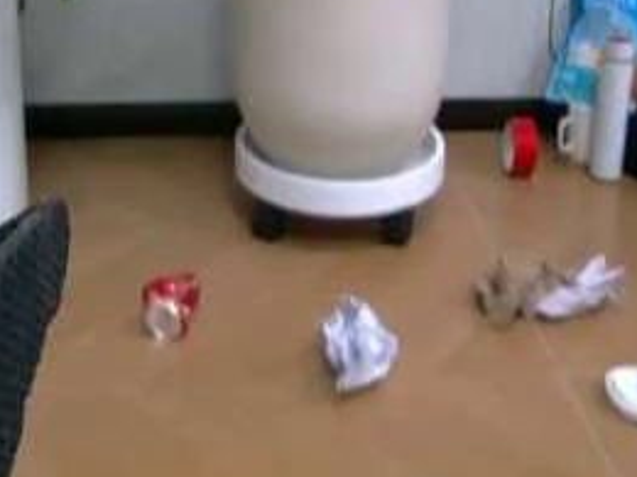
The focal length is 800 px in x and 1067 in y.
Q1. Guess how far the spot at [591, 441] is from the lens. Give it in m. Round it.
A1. 1.0

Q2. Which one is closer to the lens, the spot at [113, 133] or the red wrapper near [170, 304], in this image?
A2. red wrapper near [170, 304]

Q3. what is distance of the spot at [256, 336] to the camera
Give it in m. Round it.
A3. 1.2

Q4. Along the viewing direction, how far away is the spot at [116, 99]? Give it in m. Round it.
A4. 1.8

